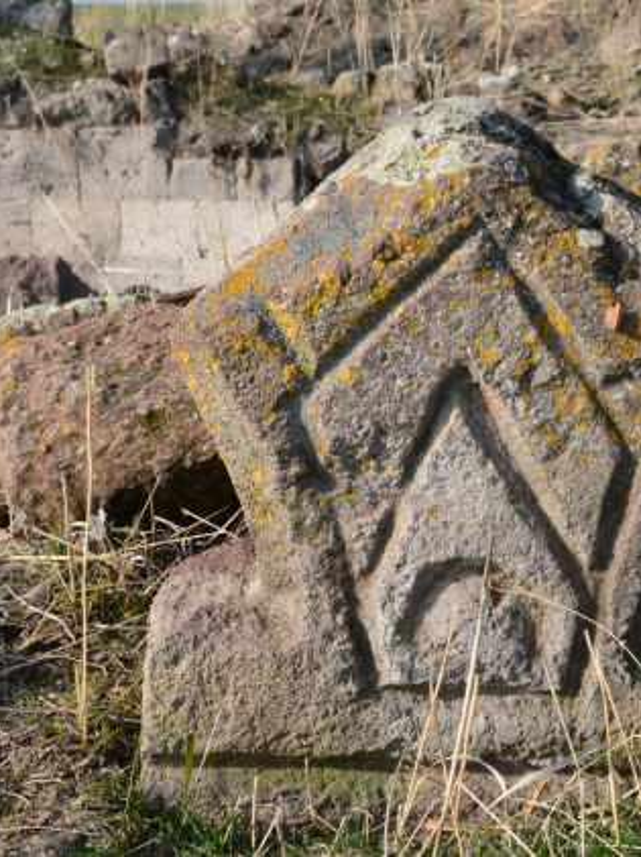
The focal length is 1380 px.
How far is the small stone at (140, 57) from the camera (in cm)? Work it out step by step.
Opposite edges: (102, 54), (169, 54)
Physical span ≈ 35.0 cm
Span in pixels = 169 − 102 = 67 px
Distance from the camera = focal length × physical span ÷ span in pixels = 1380 × 35.0 ÷ 67 = 720.9 cm
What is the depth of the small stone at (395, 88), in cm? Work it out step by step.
Opposite edges: (369, 92), (428, 92)
Physical span ≈ 31.0 cm
Span in pixels = 428 − 369 = 59 px
Distance from the camera = focal length × physical span ÷ span in pixels = 1380 × 31.0 ÷ 59 = 725.1 cm
